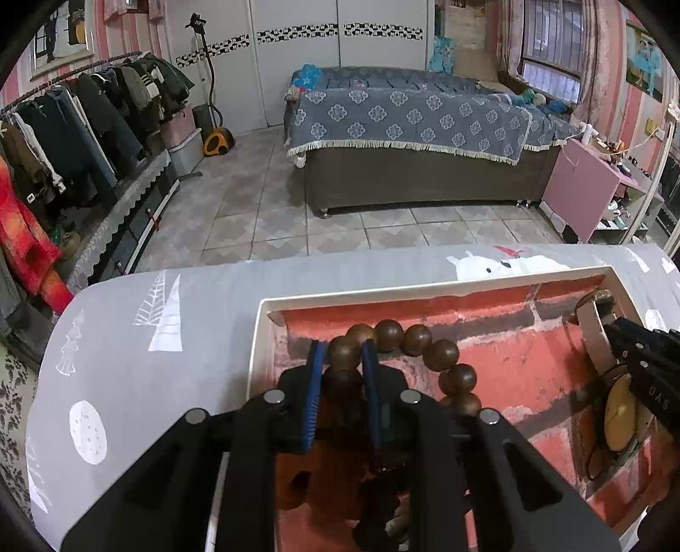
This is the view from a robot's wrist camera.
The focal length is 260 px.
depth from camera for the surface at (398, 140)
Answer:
Roughly 1124 mm.
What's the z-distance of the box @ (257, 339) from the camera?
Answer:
That's 141 mm.
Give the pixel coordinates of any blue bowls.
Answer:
I can't tell, because I don't see any blue bowls.
